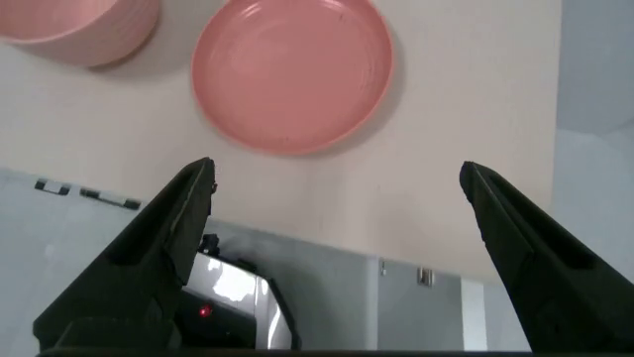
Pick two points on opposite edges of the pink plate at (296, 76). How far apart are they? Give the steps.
Real size ~ 18.0 cm
Edges: (192, 76), (389, 76)
Size in pixels = 389 - 192 = 197 px
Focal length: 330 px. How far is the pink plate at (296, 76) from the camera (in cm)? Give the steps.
Distance = focal length * real size / size in pixels = 330 * 18.0 / 197 = 30.2 cm
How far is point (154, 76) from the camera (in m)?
0.32
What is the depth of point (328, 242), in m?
0.26
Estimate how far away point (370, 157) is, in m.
0.28
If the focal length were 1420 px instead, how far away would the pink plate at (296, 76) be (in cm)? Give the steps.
Distance = focal length * real size / size in pixels = 1420 * 18.0 / 197 = 129.7 cm
